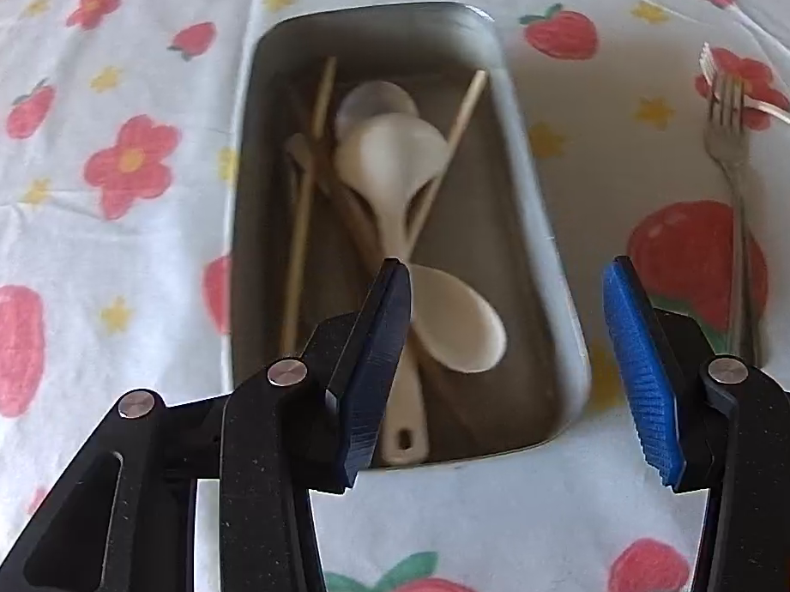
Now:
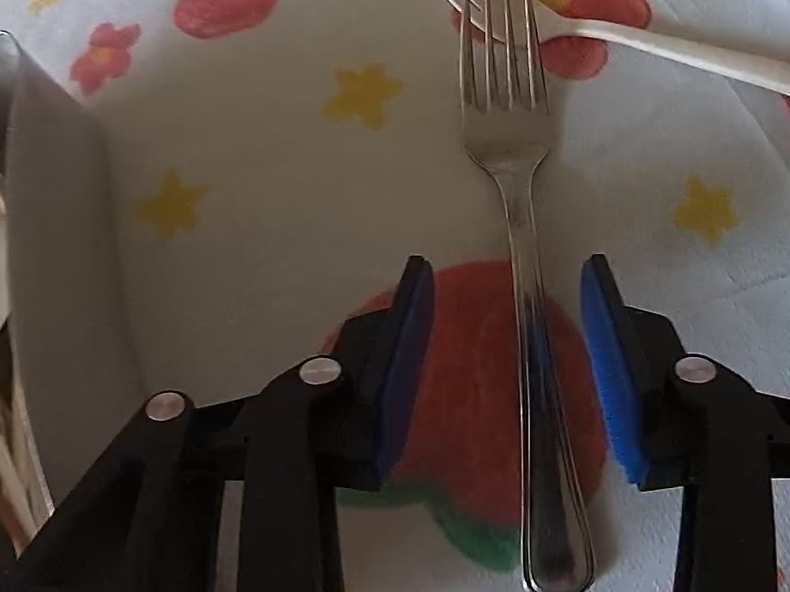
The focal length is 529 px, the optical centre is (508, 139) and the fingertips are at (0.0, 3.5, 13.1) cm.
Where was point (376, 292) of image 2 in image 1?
[663, 205]
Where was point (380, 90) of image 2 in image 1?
[663, 111]
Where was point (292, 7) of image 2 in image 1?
[606, 55]
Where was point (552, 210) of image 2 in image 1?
[745, 186]
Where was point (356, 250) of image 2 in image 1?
[654, 185]
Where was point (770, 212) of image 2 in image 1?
out of view
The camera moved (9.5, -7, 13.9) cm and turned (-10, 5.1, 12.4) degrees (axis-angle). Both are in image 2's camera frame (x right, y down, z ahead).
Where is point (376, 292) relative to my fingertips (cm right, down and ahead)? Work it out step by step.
Match in image 1: (663, 205)
Lens distortion: too large to triangulate
Depth by eye ≈ 13.6 cm
Right of the camera ≈ -3.6 cm
Down from the camera ≈ 4.1 cm
Offset = (right, down, depth) - fingertips = (-3.6, 4.1, 13.6) - (0.0, 3.5, 13.1) = (-3.6, 0.6, 0.5) cm
Between the fingers? maybe
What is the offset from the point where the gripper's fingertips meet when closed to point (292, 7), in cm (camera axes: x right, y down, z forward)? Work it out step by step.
Match in image 1: (606, 55)
Lens distortion: too large to triangulate
Depth by eye ≈ 17.8 cm
Right of the camera ≈ -7.9 cm
Down from the camera ≈ -4.8 cm
Offset = (right, down, depth) - fingertips = (-7.9, -4.8, 17.8) - (0.0, 3.5, 13.1) = (-7.9, -8.3, 4.7) cm
Between the fingers? no
